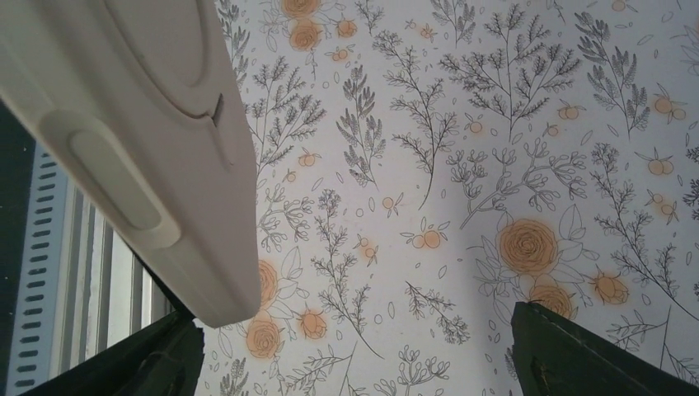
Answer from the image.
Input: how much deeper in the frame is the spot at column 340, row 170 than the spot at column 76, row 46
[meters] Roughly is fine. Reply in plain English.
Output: Something like 0.24 metres.
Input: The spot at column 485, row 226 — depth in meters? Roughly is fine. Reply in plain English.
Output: Close to 0.25 metres.
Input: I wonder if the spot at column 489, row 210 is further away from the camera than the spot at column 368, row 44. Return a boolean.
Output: false
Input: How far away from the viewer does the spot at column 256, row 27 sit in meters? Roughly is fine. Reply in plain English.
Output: I'd say 0.33 metres.
